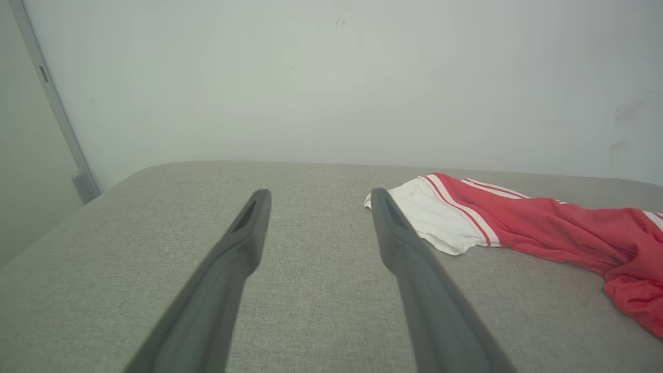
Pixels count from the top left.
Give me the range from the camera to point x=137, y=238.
About 296 millimeters.
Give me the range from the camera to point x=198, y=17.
About 529 millimeters.
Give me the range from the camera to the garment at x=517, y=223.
About 291 millimeters.
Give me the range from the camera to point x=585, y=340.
About 198 millimeters.
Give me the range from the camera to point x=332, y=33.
About 533 millimeters.
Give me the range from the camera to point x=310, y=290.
About 236 millimeters.
